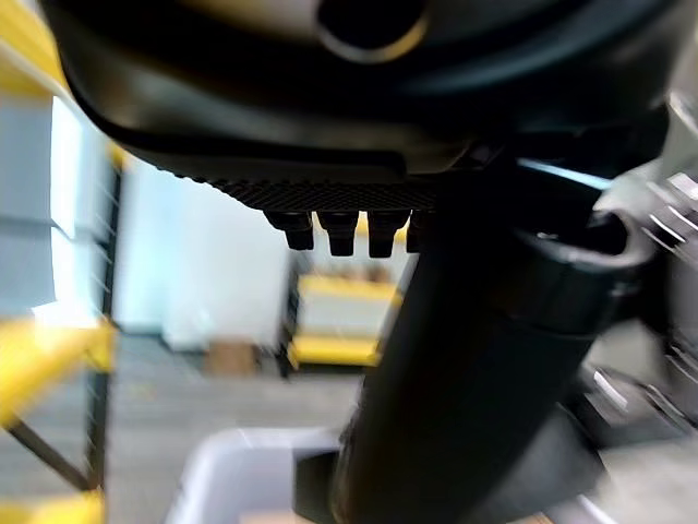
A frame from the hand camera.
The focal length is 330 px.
Seen from the camera, of pixel (481, 489) and pixel (564, 481) the further one is pixel (564, 481).
Seen from the camera, of pixel (557, 497) and pixel (488, 498) the further one is pixel (557, 497).
Seen from the camera, of pixel (520, 371) and pixel (548, 487) the further one is pixel (548, 487).
Pixel (413, 499) sits 3.7 in from the camera.
The real-world distance between pixel (564, 481) and pixel (481, 489) is approximately 4.1 in.
The estimated distance from pixel (557, 497) to pixel (413, 499) is 4.0 in.
The actual distance between pixel (548, 487) and pixel (520, 371) is close to 4.8 in.
